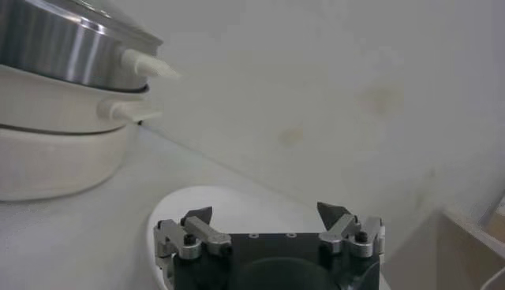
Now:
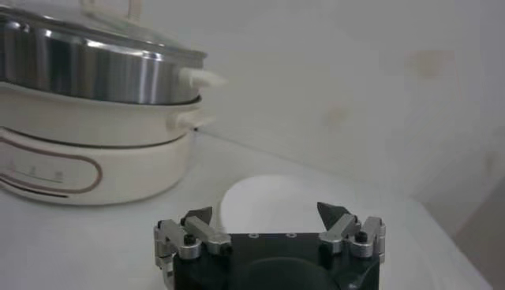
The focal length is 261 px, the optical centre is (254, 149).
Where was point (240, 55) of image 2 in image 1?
[201, 54]
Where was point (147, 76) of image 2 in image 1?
[82, 50]
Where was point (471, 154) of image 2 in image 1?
[403, 188]
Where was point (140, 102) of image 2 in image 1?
[68, 78]
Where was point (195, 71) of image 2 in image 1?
[144, 56]
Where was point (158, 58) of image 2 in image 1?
[101, 31]
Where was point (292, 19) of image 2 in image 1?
[261, 29]
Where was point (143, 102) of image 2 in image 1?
[71, 80]
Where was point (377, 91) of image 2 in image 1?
[331, 116]
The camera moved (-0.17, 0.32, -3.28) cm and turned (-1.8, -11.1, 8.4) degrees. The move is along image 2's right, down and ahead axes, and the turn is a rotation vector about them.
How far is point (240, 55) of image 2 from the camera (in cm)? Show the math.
Same point in image 1: (201, 54)
Lens distortion: small
Without the rotation = (201, 54) rotated by (1.8, 11.1, -8.4) degrees = (238, 52)
Parallax in y = 52 - 55 = -3 px, too small to triangulate
Estimated depth ~ 67.1 cm
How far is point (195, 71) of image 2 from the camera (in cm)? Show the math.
Same point in image 1: (144, 56)
Lens distortion: small
Without the rotation = (144, 56) rotated by (1.8, 11.1, -8.4) degrees = (187, 66)
Parallax in x = 187 - 195 = -8 px, too small to triangulate
Estimated depth ~ 35.1 cm
